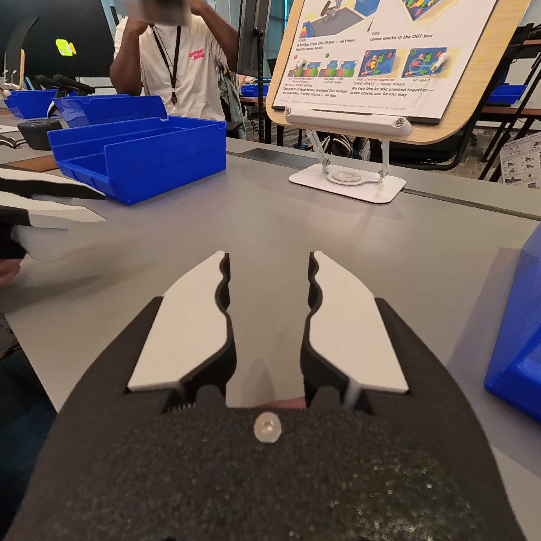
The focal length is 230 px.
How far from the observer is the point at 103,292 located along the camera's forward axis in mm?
252

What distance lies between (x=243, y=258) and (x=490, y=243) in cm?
35.1

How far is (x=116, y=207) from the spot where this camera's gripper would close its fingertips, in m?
0.40

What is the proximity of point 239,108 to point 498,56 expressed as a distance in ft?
5.05

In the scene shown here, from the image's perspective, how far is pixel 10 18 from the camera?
2.32m

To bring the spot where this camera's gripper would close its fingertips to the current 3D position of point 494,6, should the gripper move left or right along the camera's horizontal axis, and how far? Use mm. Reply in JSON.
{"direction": "right", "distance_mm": 272}

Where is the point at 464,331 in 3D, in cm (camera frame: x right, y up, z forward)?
(18.2, -5.7, 21.2)

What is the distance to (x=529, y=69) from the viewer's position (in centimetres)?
322.2

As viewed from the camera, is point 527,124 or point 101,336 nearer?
point 101,336

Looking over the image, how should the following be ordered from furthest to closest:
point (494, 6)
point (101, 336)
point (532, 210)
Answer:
1. point (532, 210)
2. point (494, 6)
3. point (101, 336)

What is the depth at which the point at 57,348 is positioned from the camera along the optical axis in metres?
0.20

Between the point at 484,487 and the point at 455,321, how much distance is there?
8.82 inches

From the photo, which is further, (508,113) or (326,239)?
(508,113)

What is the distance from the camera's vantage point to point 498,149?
151.9 centimetres

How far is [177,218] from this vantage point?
38.2 cm

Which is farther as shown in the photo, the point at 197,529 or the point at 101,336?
the point at 101,336

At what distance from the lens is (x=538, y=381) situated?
12.9 centimetres

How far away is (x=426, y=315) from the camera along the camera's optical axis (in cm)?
22.6

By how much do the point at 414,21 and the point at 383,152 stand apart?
6.39 inches

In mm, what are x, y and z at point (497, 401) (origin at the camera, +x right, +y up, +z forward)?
(165, -96, 165)

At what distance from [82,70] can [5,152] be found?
3570mm

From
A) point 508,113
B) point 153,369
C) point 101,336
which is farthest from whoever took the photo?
point 508,113

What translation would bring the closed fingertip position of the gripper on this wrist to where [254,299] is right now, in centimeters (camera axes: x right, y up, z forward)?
(-1.7, -4.0, 10.1)

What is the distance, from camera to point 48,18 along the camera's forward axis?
250.8cm

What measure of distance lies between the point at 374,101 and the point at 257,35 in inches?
41.57

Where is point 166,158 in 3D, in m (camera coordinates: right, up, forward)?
(-0.199, 0.214, 0.435)

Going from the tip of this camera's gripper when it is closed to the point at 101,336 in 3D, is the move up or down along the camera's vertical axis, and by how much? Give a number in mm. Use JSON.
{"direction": "down", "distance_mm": 70}
